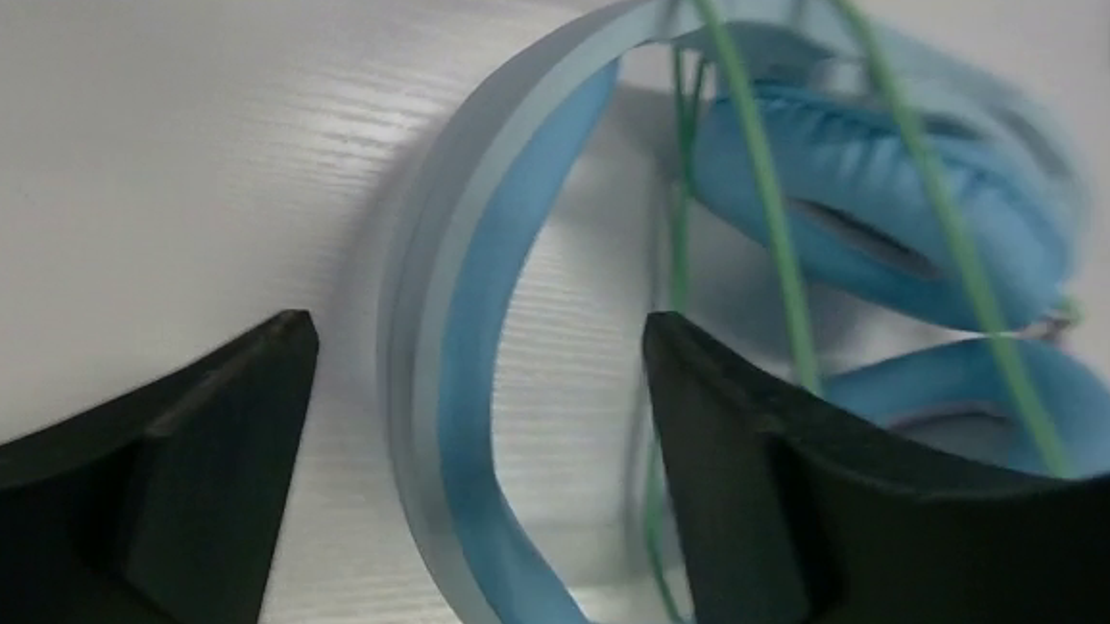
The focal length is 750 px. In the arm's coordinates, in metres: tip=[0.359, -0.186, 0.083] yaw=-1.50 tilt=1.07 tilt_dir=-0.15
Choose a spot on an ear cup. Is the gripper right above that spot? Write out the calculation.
Ear cup: at (867, 231)
Where the gripper would land: (464, 326)
Error right in the image ≈ 0.108 m
Error up in the image ≈ 0.024 m
Image right, in the arm's axes = (cos(yaw), sin(yaw)) = (cos(-1.50), sin(-1.50)) = (0.071, -0.997)
Image up, in the arm's axes = (-sin(yaw), cos(yaw)) = (0.997, 0.071)
Move = error right · image right + error up · image up = 0.108 · (0.071, -0.997) + 0.024 · (0.997, 0.071) = (0.032, -0.106) m
Target = tip + move = (0.359, -0.186) + (0.032, -0.106) = (0.391, -0.292) m
Length of the move = √(0.032² + (-0.106)²) = 0.111 m
Lined up (within 0.02 m)? 0.111 ≥ 0.02, so no
